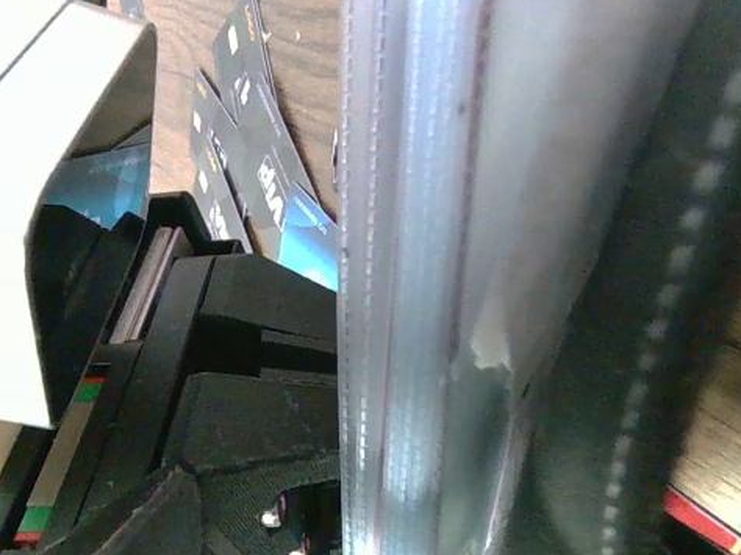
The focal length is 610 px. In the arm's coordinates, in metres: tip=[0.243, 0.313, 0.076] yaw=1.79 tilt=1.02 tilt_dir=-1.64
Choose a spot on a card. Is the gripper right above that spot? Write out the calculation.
Card: pixel (239, 49)
Going straight down, the gripper lands at: (629, 417)
Error right in the picture ≈ -0.198 m
Error up in the picture ≈ 0.101 m
Picture right, in the arm's axes = (cos(yaw), sin(yaw)) = (cos(1.79), sin(1.79)) = (-0.217, 0.976)
Picture up, in the arm's axes = (-sin(yaw), cos(yaw)) = (-0.976, -0.217)
Move = error right × picture right + error up × picture up = -0.198 × (-0.217, 0.976) + 0.101 × (-0.976, -0.217) = (-0.056, -0.215) m
Goal = tip + move = (0.243, 0.313) + (-0.056, -0.215) = (0.187, 0.098) m
Length of the move = √((-0.056)² + (-0.215)²) = 0.222 m
Lined up (within 0.02 m)? 0.222 ≥ 0.02, so no
